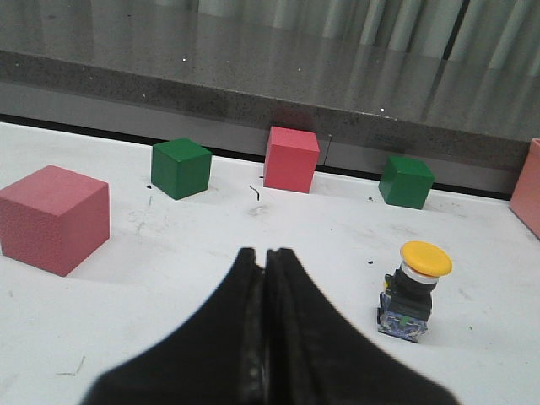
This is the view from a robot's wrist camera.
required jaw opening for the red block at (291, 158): 6.2 centimeters.
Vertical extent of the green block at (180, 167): 4.9 centimeters.
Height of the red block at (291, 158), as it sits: 6.1 centimeters.
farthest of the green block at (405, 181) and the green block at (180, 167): The green block at (405, 181).
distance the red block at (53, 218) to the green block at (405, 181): 39.3 centimeters.
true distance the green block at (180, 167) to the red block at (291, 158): 13.5 centimeters.
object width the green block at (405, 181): 6.0 centimeters.
